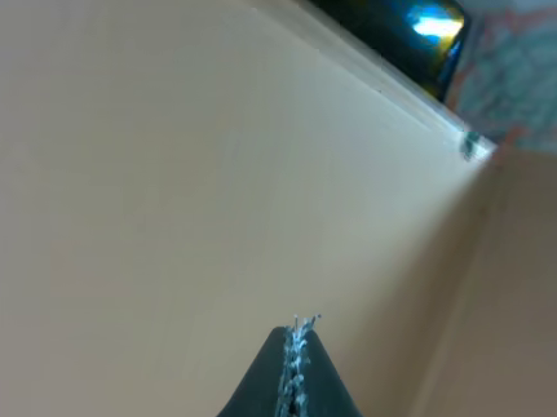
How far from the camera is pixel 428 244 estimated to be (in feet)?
2.664

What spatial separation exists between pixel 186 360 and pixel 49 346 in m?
0.167

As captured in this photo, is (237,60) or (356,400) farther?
(356,400)

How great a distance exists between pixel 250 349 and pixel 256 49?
1.347 ft

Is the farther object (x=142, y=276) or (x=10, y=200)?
(x=142, y=276)

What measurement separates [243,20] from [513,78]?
236.6cm

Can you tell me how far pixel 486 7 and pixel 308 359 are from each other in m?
2.956

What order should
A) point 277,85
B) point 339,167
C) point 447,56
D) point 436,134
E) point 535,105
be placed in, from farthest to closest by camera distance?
point 447,56 > point 535,105 > point 436,134 > point 339,167 > point 277,85

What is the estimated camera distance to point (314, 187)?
2.019 ft

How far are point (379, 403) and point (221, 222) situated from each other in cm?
55.1

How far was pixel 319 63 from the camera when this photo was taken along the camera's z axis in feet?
1.879

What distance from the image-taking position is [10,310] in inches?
17.08

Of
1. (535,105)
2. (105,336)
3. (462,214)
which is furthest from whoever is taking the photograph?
(535,105)

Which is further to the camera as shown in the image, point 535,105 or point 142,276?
point 535,105

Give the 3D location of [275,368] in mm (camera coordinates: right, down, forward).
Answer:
(0, 28, 73)

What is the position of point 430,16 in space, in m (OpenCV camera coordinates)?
(0.993, -1.255, 2.642)

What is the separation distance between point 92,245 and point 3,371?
0.155 meters

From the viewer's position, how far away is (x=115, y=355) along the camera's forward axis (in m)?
0.508

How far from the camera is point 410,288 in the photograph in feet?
2.659

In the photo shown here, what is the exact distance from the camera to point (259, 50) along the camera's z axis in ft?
1.697

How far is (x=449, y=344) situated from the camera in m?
0.883

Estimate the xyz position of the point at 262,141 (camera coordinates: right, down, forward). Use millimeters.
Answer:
(-20, -88, 547)

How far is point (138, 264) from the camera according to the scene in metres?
0.488
